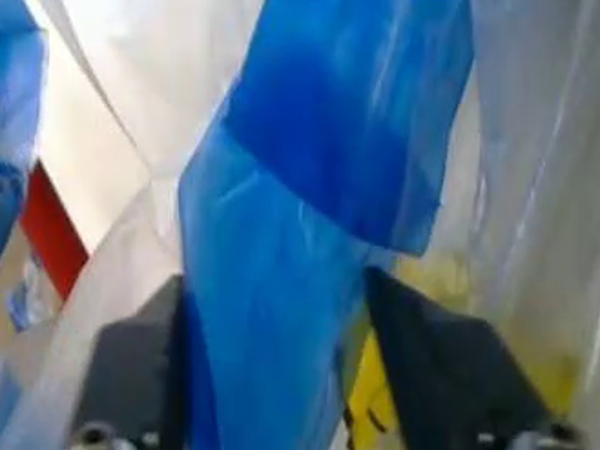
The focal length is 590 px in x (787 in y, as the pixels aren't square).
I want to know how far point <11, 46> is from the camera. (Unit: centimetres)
14.1 cm

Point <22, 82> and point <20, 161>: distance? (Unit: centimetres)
1.4 cm

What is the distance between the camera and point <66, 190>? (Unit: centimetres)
75.2 cm

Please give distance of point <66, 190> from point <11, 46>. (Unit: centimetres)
65.6 cm

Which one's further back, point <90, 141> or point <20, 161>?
point <90, 141>

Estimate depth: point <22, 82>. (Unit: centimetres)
14.1 cm

